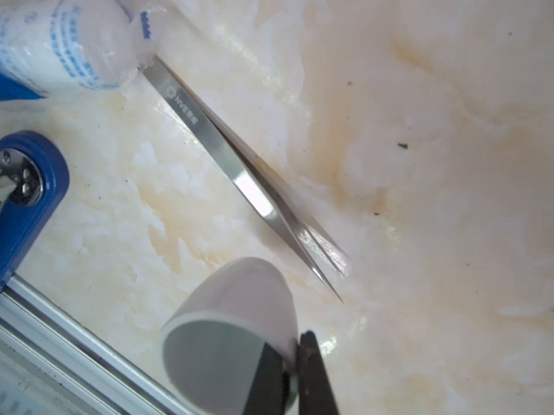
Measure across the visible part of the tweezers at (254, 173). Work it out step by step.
Actual size ≈ 1.7 cm
Endpoints: (237, 188), (266, 163)
Size in the image = √((266 - 237)² + (188 - 163)²) = 38 px
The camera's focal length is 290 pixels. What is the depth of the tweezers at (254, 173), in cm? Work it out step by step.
Distance = focal length · actual size / size in the image = 290 · 1.7 / 38 = 13.0 cm
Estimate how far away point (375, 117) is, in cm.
12.2
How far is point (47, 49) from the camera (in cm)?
9.9
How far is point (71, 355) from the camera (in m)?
0.20
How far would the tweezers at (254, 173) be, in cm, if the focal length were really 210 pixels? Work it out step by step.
Distance = focal length · actual size / size in the image = 210 · 1.7 / 38 = 9.4 cm
